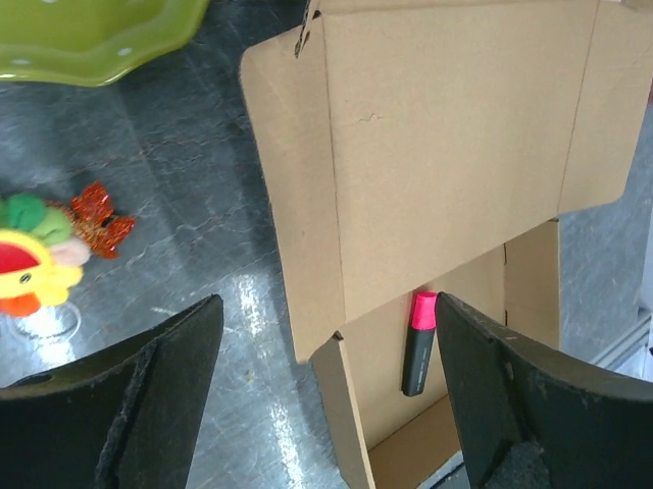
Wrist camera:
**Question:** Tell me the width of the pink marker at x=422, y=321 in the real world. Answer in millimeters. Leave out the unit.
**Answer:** 26

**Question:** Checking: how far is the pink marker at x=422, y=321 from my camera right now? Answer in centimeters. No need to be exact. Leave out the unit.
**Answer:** 37

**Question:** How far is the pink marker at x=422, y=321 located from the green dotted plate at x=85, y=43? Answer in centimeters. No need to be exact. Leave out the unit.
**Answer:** 32

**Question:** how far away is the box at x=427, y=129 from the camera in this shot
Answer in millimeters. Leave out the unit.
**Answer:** 239

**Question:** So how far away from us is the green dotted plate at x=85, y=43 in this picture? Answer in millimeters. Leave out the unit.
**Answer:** 196

